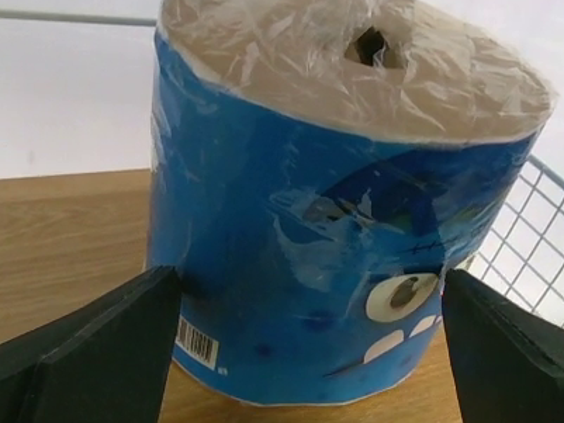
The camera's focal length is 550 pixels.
Query: Say whether pixel (x=447, y=419) is located less than 0.4 m from the camera that shot this.
Options: Yes | No
Result: Yes
Query: what is distance between pixel (x=529, y=33) and pixel (x=556, y=63)
Options: 0.037 m | 0.020 m
Result: 0.037 m
Query: Check whether pixel (x=110, y=357) lies at a greater depth than pixel (x=139, y=72).
Options: Yes | No
Result: No
Query: camera to pixel (x=92, y=40) distance pls
Options: 0.395 m | 0.624 m
Result: 0.395 m
